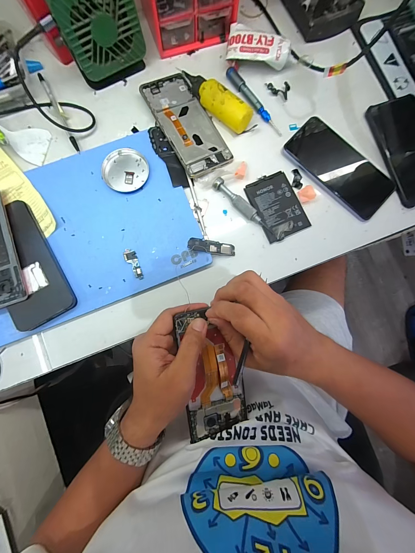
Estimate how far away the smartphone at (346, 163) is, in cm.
34.9
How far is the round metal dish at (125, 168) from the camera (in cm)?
33.8
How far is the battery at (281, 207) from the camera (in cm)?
34.4
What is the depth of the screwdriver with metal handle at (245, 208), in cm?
33.7
